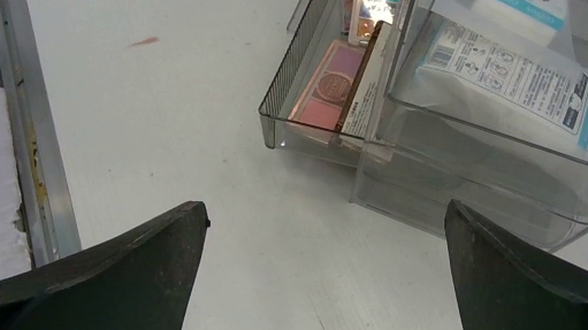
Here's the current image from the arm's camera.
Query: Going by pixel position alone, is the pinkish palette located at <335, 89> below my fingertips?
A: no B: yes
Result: A: no
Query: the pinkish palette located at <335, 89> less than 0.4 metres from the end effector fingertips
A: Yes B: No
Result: A: Yes
